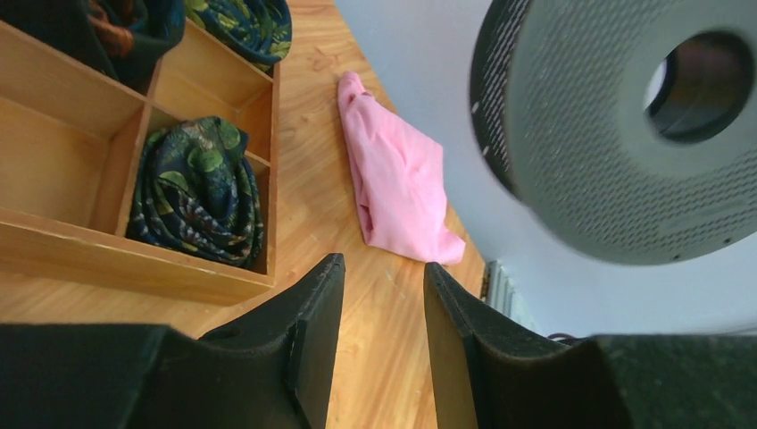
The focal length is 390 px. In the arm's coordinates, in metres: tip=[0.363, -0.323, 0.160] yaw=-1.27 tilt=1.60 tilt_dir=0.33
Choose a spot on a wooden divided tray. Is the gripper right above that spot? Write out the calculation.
Wooden divided tray: at (77, 121)
Going straight down, the gripper lands at: (188, 360)
Gap right in the picture ≈ -0.114 m
Gap up in the picture ≈ 0.092 m
Picture right, in the arm's axes = (cos(yaw), sin(yaw)) = (cos(-1.27), sin(-1.27)) = (0.296, -0.955)
Picture up, in the arm's axes = (-sin(yaw), cos(yaw)) = (0.955, 0.296)
Move = gap right × picture right + gap up × picture up = -0.114 × (0.296, -0.955) + 0.092 × (0.955, 0.296) = (0.054, 0.136) m
Target = tip + move = (0.363, -0.323) + (0.054, 0.136) = (0.417, -0.187) m
Length of the move = √(0.054² + 0.136²) = 0.146 m
Lined up (within 0.02 m)? 0.146 ≥ 0.02, so no
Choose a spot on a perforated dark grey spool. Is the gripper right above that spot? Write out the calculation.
Perforated dark grey spool: at (644, 200)
Going straight down, the gripper lands at: (188, 360)
Gap right in the picture ≈ 0.109 m
Gap up in the picture ≈ 0.061 m
Picture right, in the arm's axes = (cos(yaw), sin(yaw)) = (cos(-1.27), sin(-1.27)) = (0.296, -0.955)
Picture up, in the arm's axes = (-sin(yaw), cos(yaw)) = (0.955, 0.296)
Move = gap right × picture right + gap up × picture up = 0.109 × (0.296, -0.955) + 0.061 × (0.955, 0.296) = (0.091, -0.086) m
Target = tip + move = (0.363, -0.323) + (0.091, -0.086) = (0.454, -0.409) m
Length of the move = √(0.091² + (-0.086)²) = 0.125 m
Lined up (within 0.02 m)? 0.125 ≥ 0.02, so no
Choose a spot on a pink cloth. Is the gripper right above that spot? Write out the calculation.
Pink cloth: at (395, 155)
Going straight down, the gripper lands at: (188, 360)
Gap right in the picture ≈ 0.153 m
Gap up in the picture ≈ 0.310 m
Picture right, in the arm's axes = (cos(yaw), sin(yaw)) = (cos(-1.27), sin(-1.27)) = (0.296, -0.955)
Picture up, in the arm's axes = (-sin(yaw), cos(yaw)) = (0.955, 0.296)
Move = gap right × picture right + gap up × picture up = 0.153 × (0.296, -0.955) + 0.310 × (0.955, 0.296) = (0.341, -0.054) m
Target = tip + move = (0.363, -0.323) + (0.341, -0.054) = (0.704, -0.377) m
Length of the move = √(0.341² + (-0.054)²) = 0.345 m
Lined up (within 0.02 m)? 0.345 ≥ 0.02, so no
